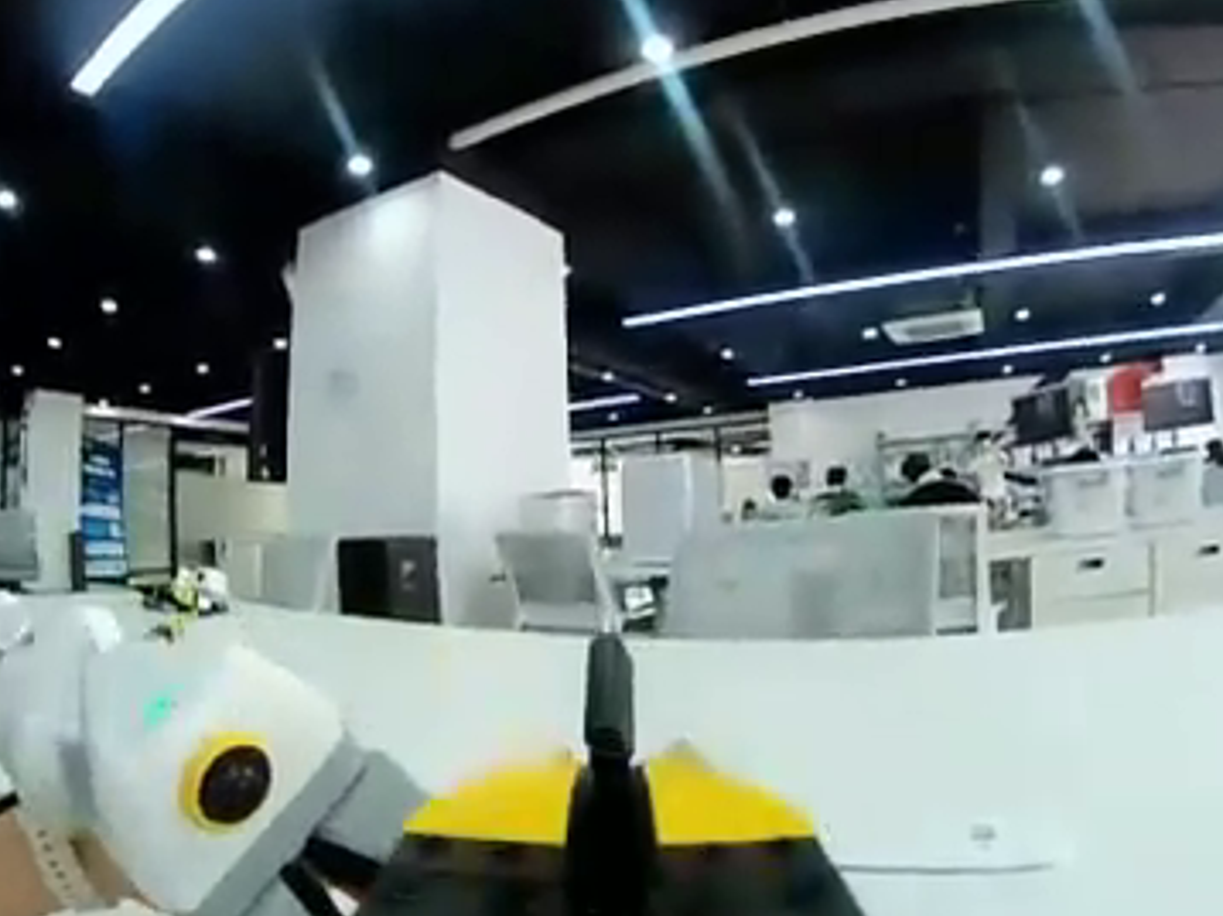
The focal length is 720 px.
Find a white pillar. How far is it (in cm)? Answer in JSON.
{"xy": [432, 415], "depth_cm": 298.7}
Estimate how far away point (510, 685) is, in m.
0.746
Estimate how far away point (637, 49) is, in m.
2.906
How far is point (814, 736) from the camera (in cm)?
50.1
